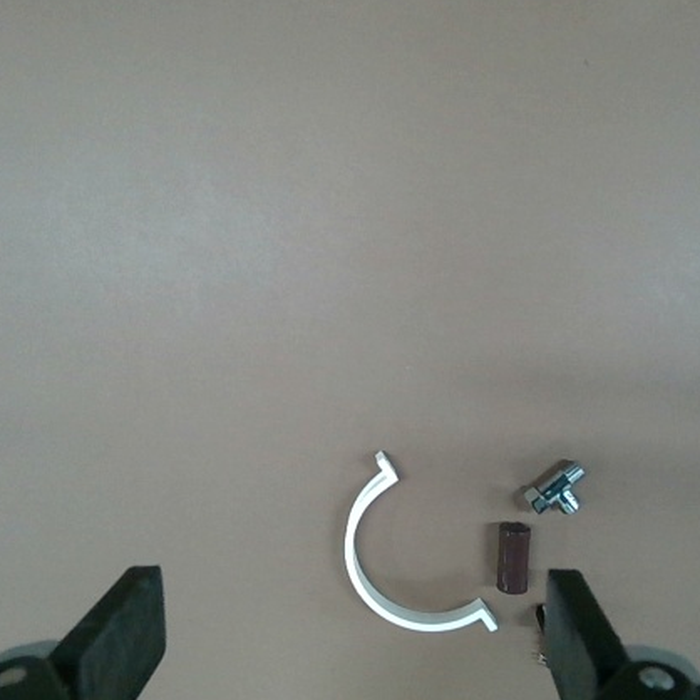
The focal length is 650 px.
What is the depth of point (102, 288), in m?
0.597
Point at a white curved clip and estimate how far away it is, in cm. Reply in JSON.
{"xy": [426, 622], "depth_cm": 61.7}
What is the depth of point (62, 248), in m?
0.593
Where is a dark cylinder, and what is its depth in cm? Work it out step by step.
Pixel: (514, 536)
Edge pixels: (511, 593), (515, 523)
Size in the image = sqrt((515 - 511)^2 + (593 - 523)^2) = 70 px
Physical size: about 6.6 cm
Depth = focal length * physical size / size in the image = 650 * 6.6 / 70 = 61.3 cm
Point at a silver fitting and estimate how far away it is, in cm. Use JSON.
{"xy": [551, 491], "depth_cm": 60.4}
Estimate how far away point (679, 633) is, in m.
0.637
